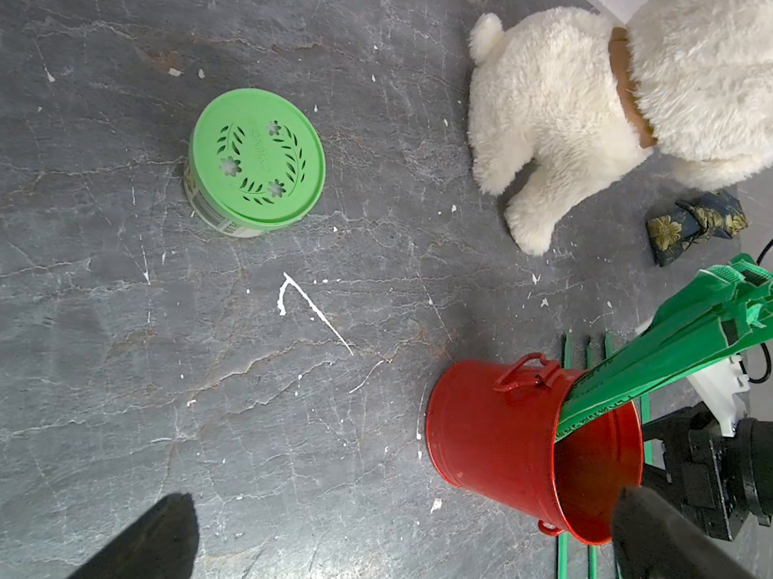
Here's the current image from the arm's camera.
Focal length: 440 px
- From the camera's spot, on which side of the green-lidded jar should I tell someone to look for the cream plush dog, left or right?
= right
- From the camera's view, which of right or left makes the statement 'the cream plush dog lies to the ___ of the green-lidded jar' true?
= right
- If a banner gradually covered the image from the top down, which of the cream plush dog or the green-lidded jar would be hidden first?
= the cream plush dog
